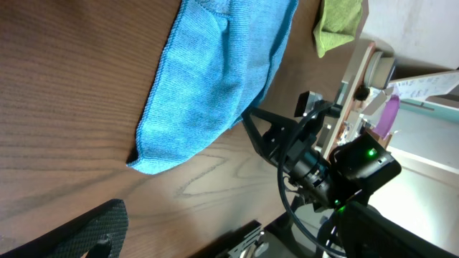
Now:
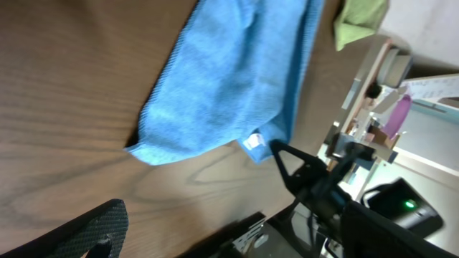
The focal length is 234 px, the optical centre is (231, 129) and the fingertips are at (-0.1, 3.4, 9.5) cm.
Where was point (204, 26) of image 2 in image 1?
[184, 40]
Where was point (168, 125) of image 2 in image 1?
[164, 137]
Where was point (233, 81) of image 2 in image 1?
[222, 85]
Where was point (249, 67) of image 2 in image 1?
[233, 68]
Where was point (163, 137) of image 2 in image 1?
[161, 149]
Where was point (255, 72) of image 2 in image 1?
[241, 71]
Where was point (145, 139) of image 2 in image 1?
[144, 154]
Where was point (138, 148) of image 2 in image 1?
[138, 163]
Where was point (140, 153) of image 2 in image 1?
[141, 166]
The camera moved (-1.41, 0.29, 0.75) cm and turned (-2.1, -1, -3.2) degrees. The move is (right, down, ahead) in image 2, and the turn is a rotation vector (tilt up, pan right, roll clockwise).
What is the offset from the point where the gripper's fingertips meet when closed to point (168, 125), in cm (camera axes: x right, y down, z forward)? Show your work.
Match in image 1: (164, 137)
Lens distortion: small
Corrected for the turn = (164, 137) rotated by (2.1, 1, 3.2) degrees = (168, 125)
Disparity in x = 168 - 168 = 0 px, too small to triangulate
Estimated depth ≈ 23.5 cm
Right of the camera = (x - centre x) × depth / focal length = (168 - 231) × 23.5 / 234 = -6.3 cm
Down from the camera = (y - centre y) × depth / focal length = (125 - 129) × 23.5 / 234 = -0.4 cm
From the fingertips = (right, down, depth) - fingertips = (-6.3, -0.4, 23.5) - (-0.1, 3.4, 9.5) = (-6.2, -3.8, 14.0) cm
Between the fingers? no
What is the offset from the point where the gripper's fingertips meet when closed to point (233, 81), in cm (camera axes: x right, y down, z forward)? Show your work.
Match in image 1: (222, 85)
Lens distortion: small
Corrected for the turn = (222, 85) rotated by (2.1, 1, 3.2) degrees = (229, 76)
Disparity in y = 76 - 81 = -5 px, too small to triangulate
Estimated depth ≈ 27.7 cm
Right of the camera = (x - centre x) × depth / focal length = (233 - 231) × 27.7 / 234 = 0.2 cm
Down from the camera = (y - centre y) × depth / focal length = (81 - 129) × 27.7 / 234 = -5.7 cm
From the fingertips = (right, down, depth) - fingertips = (0.2, -5.7, 27.7) - (-0.1, 3.4, 9.5) = (0.3, -9.1, 18.2) cm
Between the fingers? no
